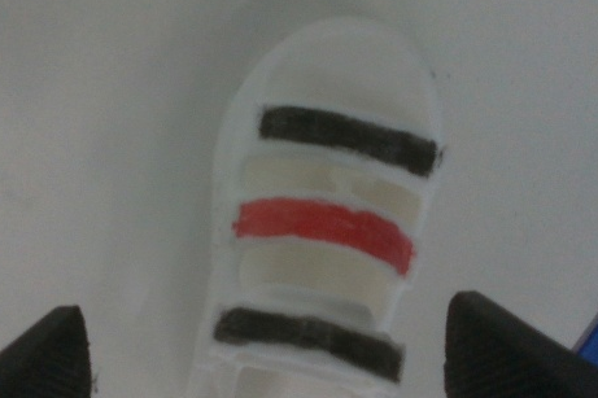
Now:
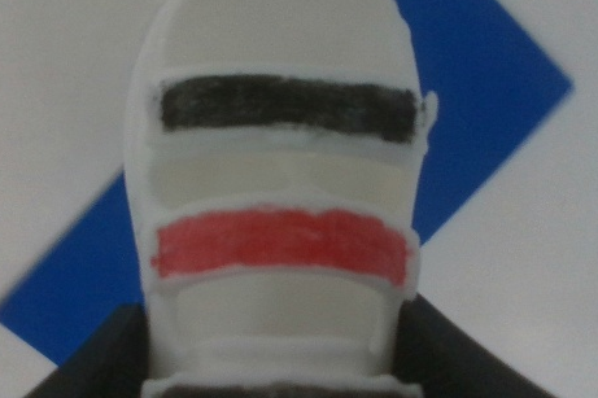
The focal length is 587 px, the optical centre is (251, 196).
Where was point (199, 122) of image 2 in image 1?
moved
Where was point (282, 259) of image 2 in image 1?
moved
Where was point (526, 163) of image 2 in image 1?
out of view
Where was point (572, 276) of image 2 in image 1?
out of view
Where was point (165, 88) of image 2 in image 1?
moved
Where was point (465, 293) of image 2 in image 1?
out of view
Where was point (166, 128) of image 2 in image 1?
moved
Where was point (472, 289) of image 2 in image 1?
out of view
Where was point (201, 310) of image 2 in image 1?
moved
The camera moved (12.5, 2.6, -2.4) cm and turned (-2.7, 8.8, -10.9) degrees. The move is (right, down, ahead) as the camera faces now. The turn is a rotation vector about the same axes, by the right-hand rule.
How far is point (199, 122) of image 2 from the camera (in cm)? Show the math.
Same point in image 1: it moved, so can't triangulate
Depth by eye ≈ 8.2 cm
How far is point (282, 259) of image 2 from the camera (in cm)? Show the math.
Same point in image 1: it moved, so can't triangulate
Depth by eye ≈ 8.0 cm
